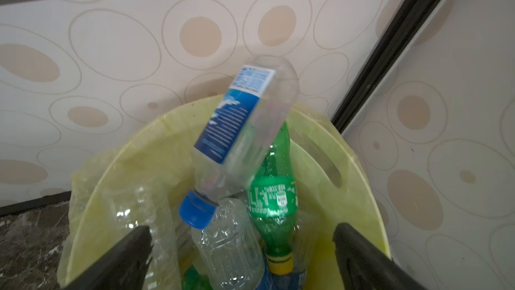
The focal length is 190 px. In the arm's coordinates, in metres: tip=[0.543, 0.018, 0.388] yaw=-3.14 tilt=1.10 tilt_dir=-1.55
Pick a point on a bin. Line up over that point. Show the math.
Bin: at (362, 193)
Going straight down, the gripper lands at: (245, 256)
Offset right in the image ≈ 0.111 m
Offset up in the image ≈ 0.042 m
Image right, in the arm's axes = (cos(yaw), sin(yaw)) = (cos(-3.14), sin(-3.14)) = (-1.000, -0.002)
Image up, in the arm's axes = (-sin(yaw), cos(yaw)) = (0.002, -1.000)
Move = offset right * image right + offset up * image up = 0.111 * (-1.000, -0.002) + 0.042 * (0.002, -1.000) = (-0.111, -0.042) m
New position = tip + move = (0.543, 0.018) + (-0.111, -0.042) = (0.432, -0.024) m
Distance to move = sqrt((-0.111)^2 + (-0.042)^2) = 0.119 m
Lined up already (within 0.02 m)? 0.119 >= 0.02, so no
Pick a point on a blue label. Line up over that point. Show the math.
Blue label: at (227, 124)
Going straight down, the gripper lands at: (245, 256)
Offset right in the image ≈ -0.013 m
Offset up in the image ≈ 0.088 m
Image right, in the arm's axes = (cos(yaw), sin(yaw)) = (cos(-3.14), sin(-3.14)) = (-1.000, -0.002)
Image up, in the arm's axes = (-sin(yaw), cos(yaw)) = (0.002, -1.000)
Move = offset right * image right + offset up * image up = -0.013 * (-1.000, -0.002) + 0.088 * (0.002, -1.000) = (0.013, -0.088) m
New position = tip + move = (0.543, 0.018) + (0.013, -0.088) = (0.556, -0.070) m
Distance to move = sqrt(0.013^2 + (-0.088)^2) = 0.089 m
Lined up already (within 0.02 m)? 0.089 >= 0.02, so no
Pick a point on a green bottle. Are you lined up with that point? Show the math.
Green bottle: at (274, 199)
Going straight down, the gripper lands at: (245, 256)
Offset right in the image ≈ 0.032 m
Offset up in the image ≈ 0.046 m
Image right, in the arm's axes = (cos(yaw), sin(yaw)) = (cos(-3.14), sin(-3.14)) = (-1.000, -0.002)
Image up, in the arm's axes = (-sin(yaw), cos(yaw)) = (0.002, -1.000)
Move = offset right * image right + offset up * image up = 0.032 * (-1.000, -0.002) + 0.046 * (0.002, -1.000) = (-0.032, -0.046) m
New position = tip + move = (0.543, 0.018) + (-0.032, -0.046) = (0.511, -0.028) m
Distance to move = sqrt((-0.032)^2 + (-0.046)^2) = 0.056 m
Lined up (within 0.02 m)? 0.056 >= 0.02, so no
